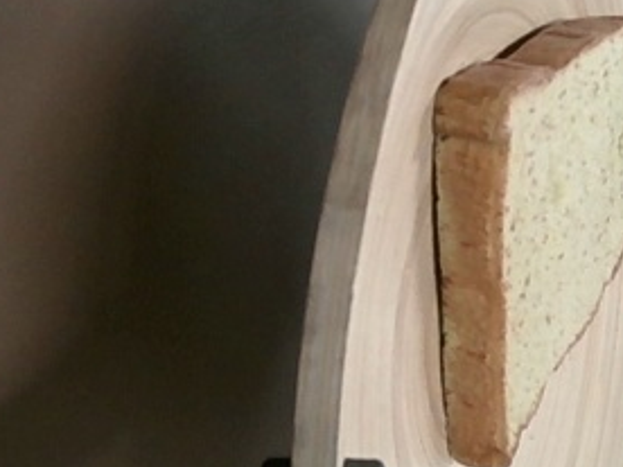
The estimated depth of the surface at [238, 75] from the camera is 25 centimeters.
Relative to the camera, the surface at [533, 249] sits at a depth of 24 centimeters.
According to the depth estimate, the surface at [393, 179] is 18 centimeters from the camera.
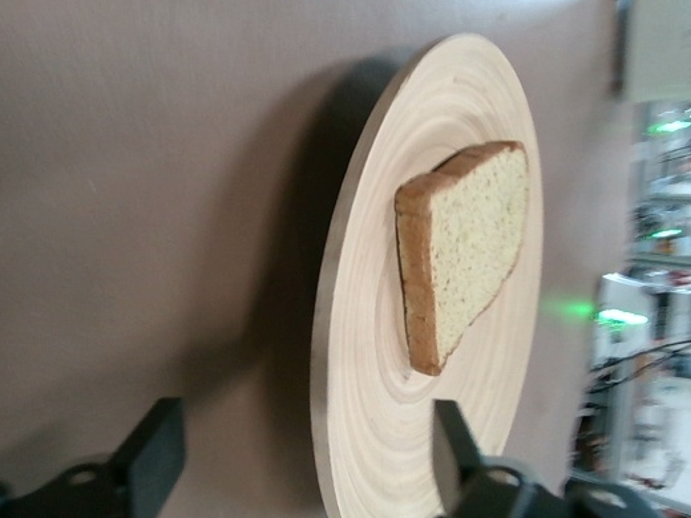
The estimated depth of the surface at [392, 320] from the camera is 29 centimeters.
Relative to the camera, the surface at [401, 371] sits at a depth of 31 centimeters.
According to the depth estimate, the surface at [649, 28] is 99 centimeters from the camera.
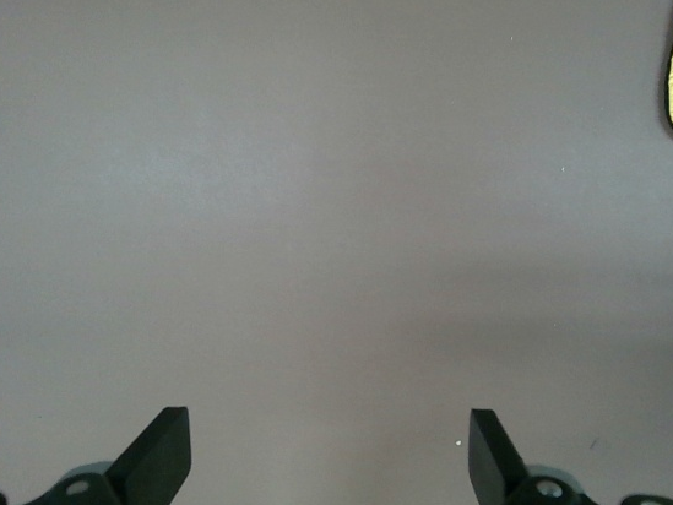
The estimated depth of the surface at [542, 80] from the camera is 60 centimeters.
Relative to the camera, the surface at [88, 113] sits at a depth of 63 centimeters.
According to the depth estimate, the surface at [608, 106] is 60 centimeters from the camera.
